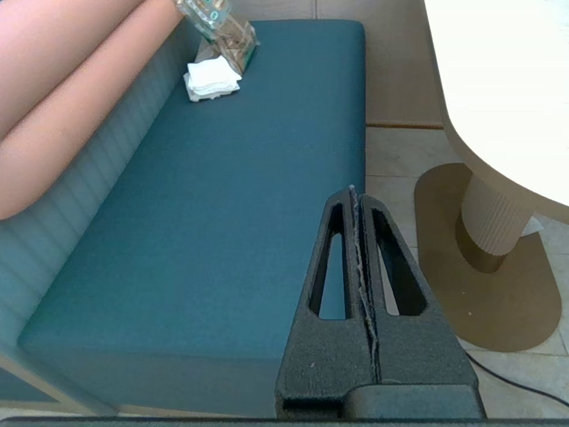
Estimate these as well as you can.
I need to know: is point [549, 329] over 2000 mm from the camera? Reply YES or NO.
NO.
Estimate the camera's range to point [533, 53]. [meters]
Point [533, 53] sits about 0.500 m away.
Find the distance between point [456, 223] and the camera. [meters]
1.221 m or so.
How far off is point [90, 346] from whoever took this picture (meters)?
Depth: 0.638 m.
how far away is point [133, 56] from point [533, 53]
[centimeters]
The distance is about 73.3 cm.
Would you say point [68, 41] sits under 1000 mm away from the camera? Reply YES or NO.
YES.
